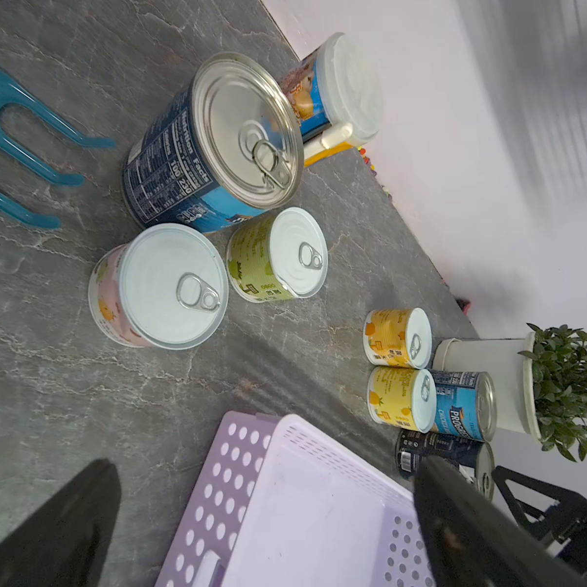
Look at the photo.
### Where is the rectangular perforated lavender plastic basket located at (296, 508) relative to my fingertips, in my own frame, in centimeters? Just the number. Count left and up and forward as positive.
(-3.6, -25.7, +14.7)

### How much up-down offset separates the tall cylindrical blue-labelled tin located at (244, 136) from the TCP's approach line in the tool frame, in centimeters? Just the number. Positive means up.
+7.5

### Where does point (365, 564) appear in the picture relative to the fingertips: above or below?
below

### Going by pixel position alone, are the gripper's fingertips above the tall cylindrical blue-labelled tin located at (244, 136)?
no

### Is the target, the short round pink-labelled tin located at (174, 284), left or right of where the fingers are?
left

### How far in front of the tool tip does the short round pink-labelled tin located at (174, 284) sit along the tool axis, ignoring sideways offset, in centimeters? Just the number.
12.5

